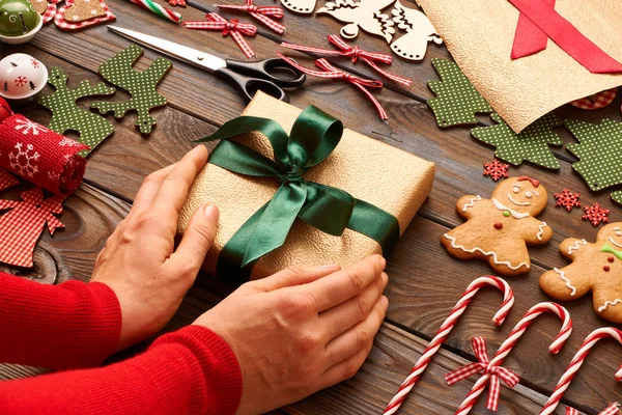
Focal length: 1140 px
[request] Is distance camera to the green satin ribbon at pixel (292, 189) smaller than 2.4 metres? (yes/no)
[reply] yes
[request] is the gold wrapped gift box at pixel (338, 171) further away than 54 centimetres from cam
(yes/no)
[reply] yes
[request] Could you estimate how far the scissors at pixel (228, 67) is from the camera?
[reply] 112.8 centimetres
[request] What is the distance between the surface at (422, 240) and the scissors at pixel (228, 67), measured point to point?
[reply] 26.4 centimetres
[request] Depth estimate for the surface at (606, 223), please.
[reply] 105.5 centimetres
